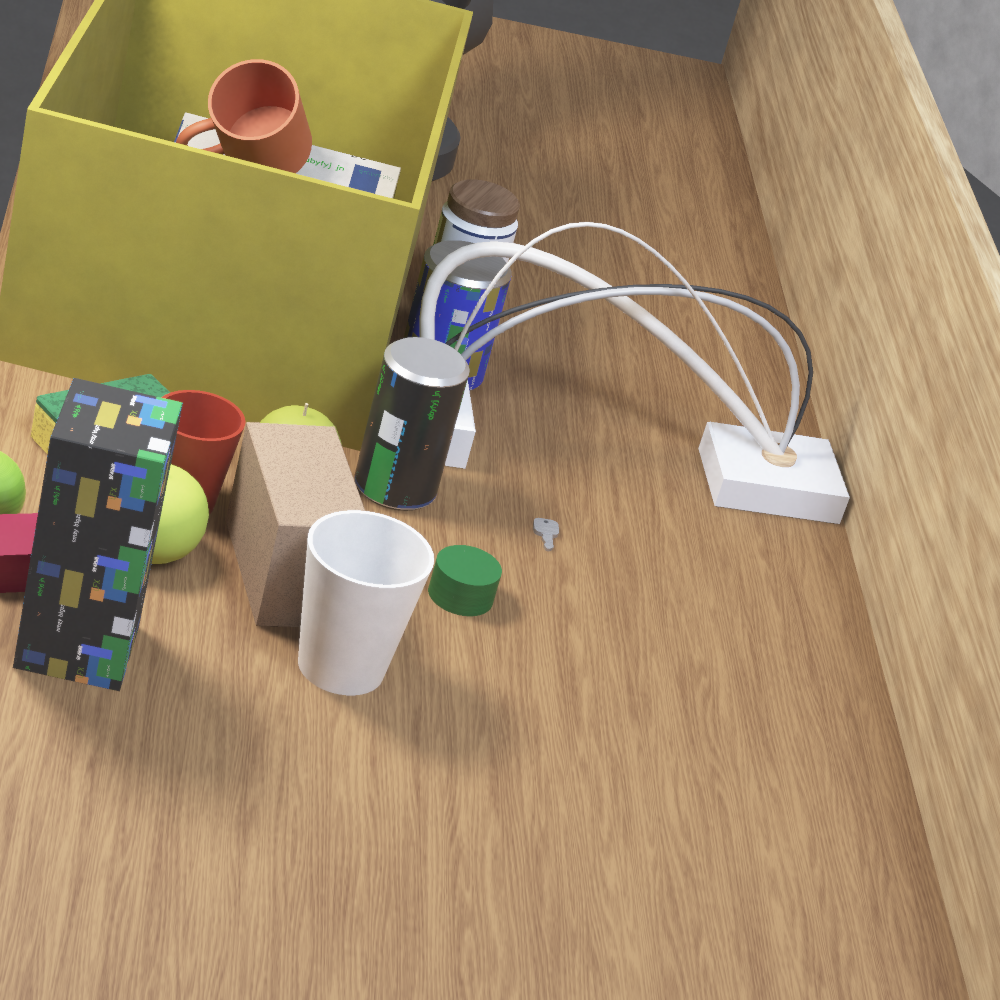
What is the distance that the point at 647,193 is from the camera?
2515mm

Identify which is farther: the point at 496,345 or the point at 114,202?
the point at 496,345

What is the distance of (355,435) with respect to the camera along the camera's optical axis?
2.00 metres

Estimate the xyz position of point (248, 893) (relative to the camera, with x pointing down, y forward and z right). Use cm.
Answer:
(24.3, 155.8, -15.6)

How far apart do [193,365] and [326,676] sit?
352 mm

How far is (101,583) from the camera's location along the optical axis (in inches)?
64.58

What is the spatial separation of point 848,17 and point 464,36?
1.310 feet

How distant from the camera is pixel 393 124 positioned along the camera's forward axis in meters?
2.28

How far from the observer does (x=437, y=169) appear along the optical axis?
2414 mm

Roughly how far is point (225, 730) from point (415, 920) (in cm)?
20.1

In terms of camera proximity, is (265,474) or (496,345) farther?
(496,345)

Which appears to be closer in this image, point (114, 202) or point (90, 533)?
point (90, 533)

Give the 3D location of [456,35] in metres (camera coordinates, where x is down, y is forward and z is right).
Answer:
(-0.410, 2.226, -0.038)

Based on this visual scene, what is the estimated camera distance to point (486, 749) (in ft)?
5.67

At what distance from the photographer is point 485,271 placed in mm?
2063

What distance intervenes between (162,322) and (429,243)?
0.42m

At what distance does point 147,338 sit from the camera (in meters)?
1.97
